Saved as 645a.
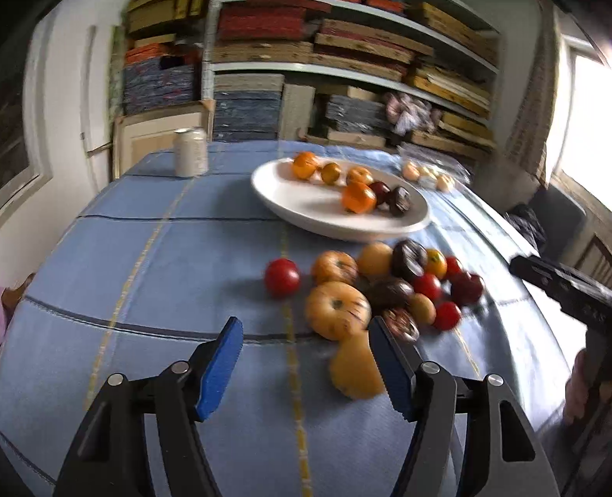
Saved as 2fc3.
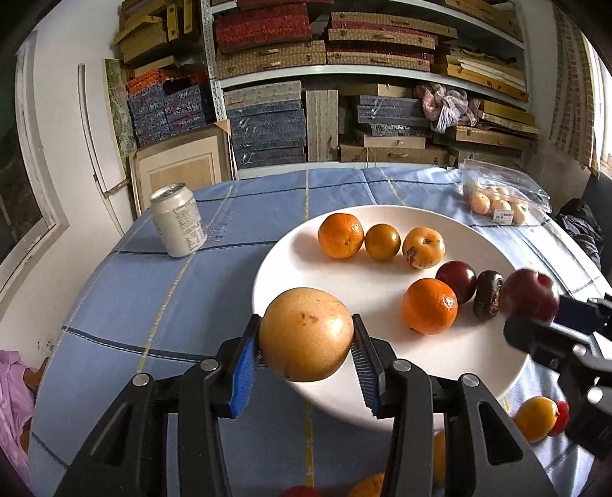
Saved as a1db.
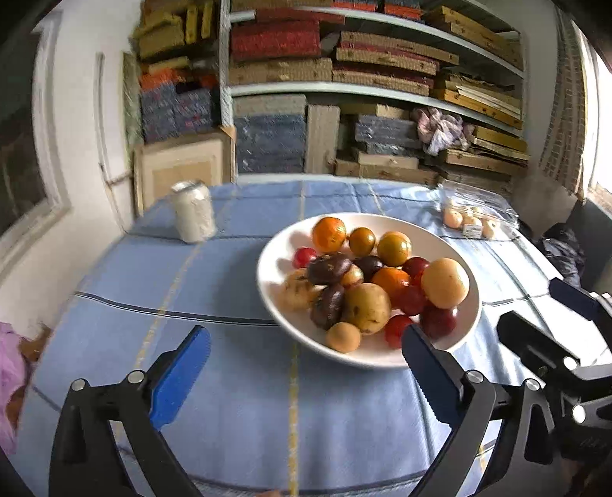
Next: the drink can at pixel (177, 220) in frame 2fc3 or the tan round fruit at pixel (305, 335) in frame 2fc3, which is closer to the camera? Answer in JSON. {"answer": "tan round fruit"}
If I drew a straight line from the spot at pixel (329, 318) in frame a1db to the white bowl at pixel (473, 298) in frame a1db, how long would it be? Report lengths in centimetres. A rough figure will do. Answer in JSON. {"answer_cm": 17}
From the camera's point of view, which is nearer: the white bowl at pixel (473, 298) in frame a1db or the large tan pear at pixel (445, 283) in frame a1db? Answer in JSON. {"answer": "large tan pear"}
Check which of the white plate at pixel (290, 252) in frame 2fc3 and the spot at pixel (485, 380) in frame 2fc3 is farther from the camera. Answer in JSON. {"answer": "white plate at pixel (290, 252) in frame 2fc3"}
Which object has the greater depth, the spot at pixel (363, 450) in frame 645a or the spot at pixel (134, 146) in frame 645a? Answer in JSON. {"answer": "spot at pixel (134, 146) in frame 645a"}
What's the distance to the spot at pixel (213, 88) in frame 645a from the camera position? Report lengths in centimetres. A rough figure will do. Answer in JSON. {"answer_cm": 105}
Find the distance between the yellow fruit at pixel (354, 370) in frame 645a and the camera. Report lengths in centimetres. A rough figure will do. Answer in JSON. {"answer_cm": 13}
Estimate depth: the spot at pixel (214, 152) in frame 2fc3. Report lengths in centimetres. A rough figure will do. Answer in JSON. {"answer_cm": 106}
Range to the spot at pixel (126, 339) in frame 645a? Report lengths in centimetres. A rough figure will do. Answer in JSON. {"answer_cm": 14}
